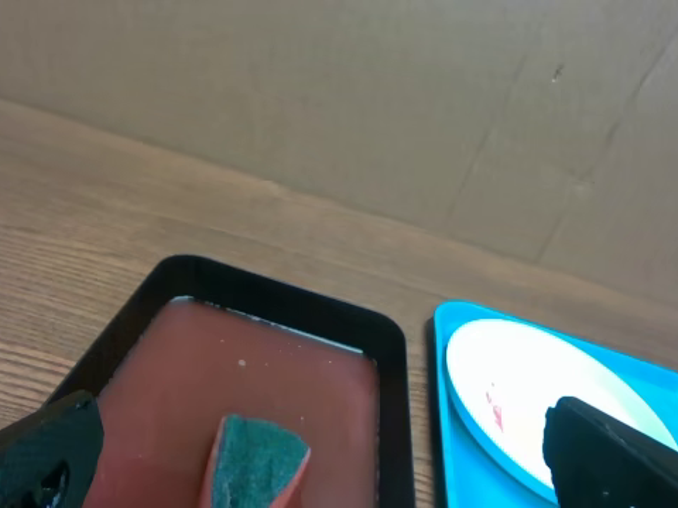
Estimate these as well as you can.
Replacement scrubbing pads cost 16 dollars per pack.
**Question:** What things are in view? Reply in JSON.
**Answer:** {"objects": ["black tray", "reddish-brown liquid", "sponge", "blue tray", "white plate", "wooden table", "gripper fingers"]}

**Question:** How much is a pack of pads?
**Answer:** A pack of pads costs 16 dollars.

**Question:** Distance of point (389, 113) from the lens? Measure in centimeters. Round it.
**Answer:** 57

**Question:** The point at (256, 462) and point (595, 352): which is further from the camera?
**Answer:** point (595, 352)

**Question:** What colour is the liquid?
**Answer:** The liquid is reddish-brown.

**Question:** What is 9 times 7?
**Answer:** It's 63.

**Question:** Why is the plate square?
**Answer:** It isn't; the plate is rounded.

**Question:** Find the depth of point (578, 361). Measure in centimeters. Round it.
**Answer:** 42

